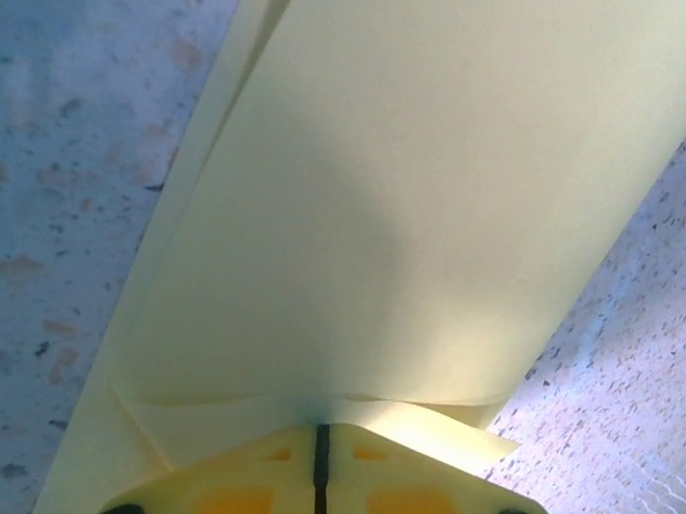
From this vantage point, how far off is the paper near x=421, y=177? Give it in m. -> Around 0.079 m.
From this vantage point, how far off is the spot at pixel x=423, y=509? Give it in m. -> Around 0.069 m.
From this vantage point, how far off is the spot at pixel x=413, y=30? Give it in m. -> Around 0.067 m.
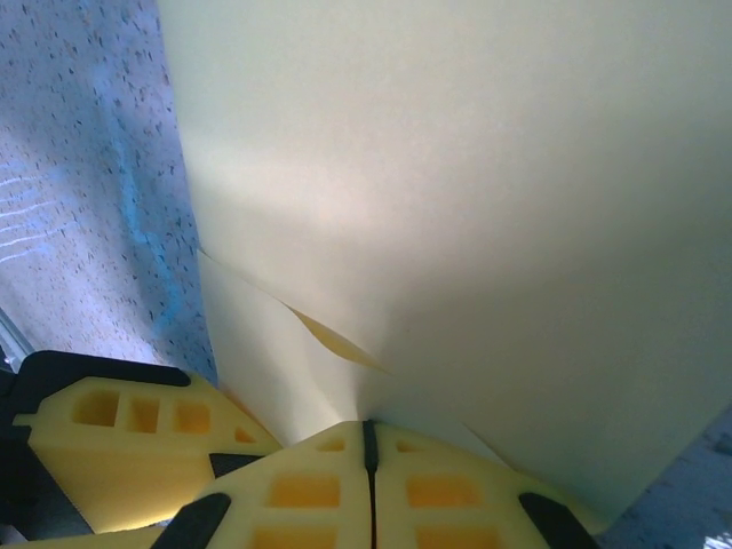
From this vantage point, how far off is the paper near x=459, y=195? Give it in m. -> Around 0.059 m.
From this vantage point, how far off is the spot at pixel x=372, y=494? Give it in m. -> Around 0.065 m.
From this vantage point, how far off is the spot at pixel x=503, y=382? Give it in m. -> Around 0.067 m.
